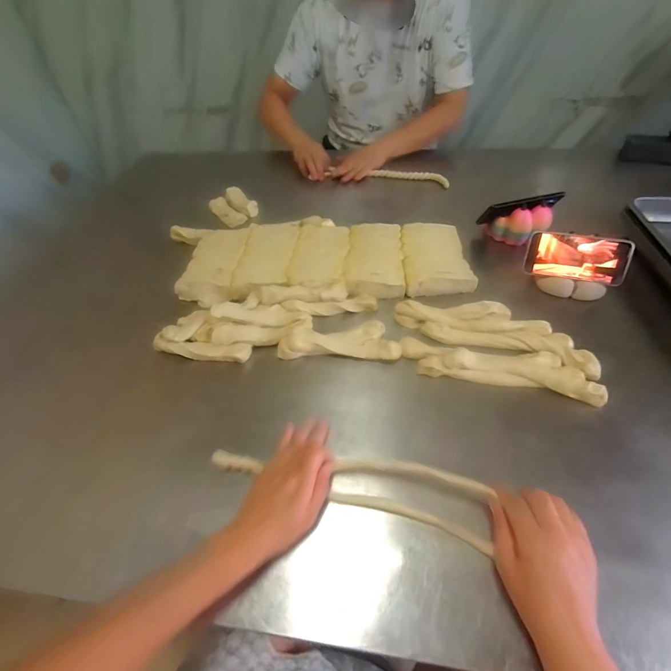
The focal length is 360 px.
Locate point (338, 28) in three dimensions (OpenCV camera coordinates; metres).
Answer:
(0.009, -0.862, 1.009)

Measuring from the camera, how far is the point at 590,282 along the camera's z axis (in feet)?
2.035

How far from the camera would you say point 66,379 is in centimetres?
79.1

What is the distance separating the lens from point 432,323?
22.66 inches

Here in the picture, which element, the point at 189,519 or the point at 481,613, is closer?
the point at 481,613

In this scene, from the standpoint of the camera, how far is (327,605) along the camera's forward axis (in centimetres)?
36.8

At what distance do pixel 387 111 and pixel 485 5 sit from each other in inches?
21.50

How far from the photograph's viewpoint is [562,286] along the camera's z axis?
63.4 cm

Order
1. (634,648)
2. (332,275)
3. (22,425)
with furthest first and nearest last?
(22,425)
(332,275)
(634,648)

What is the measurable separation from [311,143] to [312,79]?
0.271m

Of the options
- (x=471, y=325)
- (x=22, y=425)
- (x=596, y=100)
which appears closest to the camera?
(x=471, y=325)

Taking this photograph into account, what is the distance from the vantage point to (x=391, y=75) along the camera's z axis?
104.5 centimetres

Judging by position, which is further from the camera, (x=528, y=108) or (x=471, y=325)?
(x=528, y=108)

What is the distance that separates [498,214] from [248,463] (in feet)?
2.167

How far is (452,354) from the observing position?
1.706ft

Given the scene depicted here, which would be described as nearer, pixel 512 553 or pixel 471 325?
pixel 512 553

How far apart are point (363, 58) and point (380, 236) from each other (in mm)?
687

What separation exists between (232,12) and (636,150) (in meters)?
1.434

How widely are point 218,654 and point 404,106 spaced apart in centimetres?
131.1

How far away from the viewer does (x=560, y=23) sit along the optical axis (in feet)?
4.105

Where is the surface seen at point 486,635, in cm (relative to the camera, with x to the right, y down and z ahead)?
(14.1, 28.1, 33.7)

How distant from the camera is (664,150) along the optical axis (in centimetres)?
95.4

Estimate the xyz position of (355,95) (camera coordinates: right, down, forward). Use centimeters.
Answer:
(6.2, -73.3, 109.7)
